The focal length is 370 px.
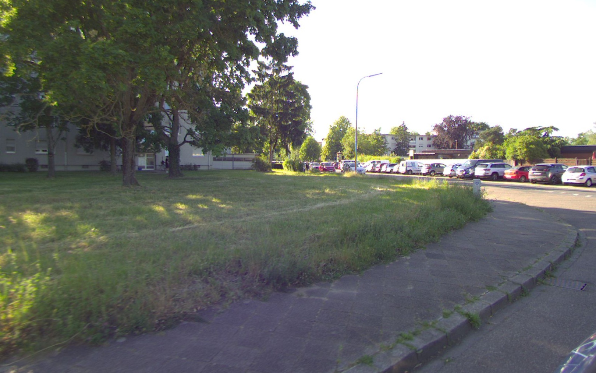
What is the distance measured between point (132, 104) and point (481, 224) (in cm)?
1454

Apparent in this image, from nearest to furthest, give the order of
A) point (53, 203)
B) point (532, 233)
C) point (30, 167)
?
point (532, 233) → point (53, 203) → point (30, 167)

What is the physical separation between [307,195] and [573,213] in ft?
27.2

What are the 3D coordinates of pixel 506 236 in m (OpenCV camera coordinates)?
(4.09, 0.93, 7.33)

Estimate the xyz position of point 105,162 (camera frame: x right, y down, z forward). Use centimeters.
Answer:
(-2073, -243, 3885)

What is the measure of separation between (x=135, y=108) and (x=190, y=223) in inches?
381

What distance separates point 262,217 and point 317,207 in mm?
2167

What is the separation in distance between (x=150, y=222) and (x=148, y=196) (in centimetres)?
490

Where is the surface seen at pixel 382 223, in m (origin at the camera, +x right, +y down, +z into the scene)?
(1.47, 0.61, 6.46)

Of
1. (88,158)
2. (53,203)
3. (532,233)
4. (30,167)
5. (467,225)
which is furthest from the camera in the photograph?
(88,158)

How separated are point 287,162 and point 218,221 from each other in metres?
46.3

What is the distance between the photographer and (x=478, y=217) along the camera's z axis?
947cm

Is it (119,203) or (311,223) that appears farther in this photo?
(119,203)

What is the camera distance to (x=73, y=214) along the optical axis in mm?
7929

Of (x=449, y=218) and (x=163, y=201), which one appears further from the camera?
(x=163, y=201)

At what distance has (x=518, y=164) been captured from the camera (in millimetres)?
32448

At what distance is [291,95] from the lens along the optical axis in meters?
44.8

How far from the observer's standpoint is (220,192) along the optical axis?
509 inches

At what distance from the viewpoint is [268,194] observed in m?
12.2

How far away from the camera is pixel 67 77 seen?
33.0 feet

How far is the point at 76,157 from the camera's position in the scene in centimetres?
3862

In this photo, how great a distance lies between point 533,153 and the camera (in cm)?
3695
